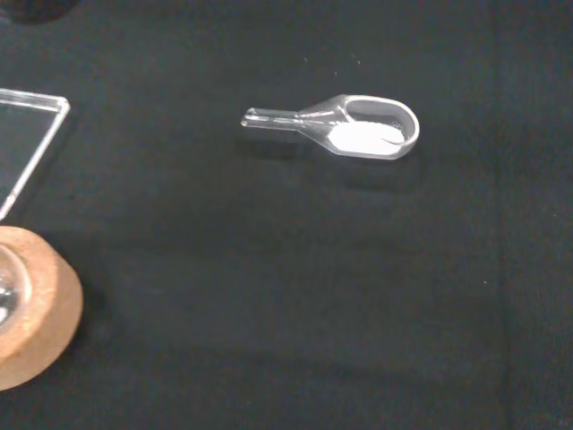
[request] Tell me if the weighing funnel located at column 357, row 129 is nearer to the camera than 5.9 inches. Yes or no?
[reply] No
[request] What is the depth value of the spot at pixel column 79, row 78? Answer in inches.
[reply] 15.3 inches
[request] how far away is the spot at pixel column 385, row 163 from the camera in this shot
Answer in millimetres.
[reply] 329 millimetres
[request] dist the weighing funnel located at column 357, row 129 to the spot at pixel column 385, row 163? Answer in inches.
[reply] 1.0 inches
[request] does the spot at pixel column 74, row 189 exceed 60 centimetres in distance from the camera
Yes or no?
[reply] No
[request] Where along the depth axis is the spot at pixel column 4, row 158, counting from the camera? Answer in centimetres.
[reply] 35.7 centimetres
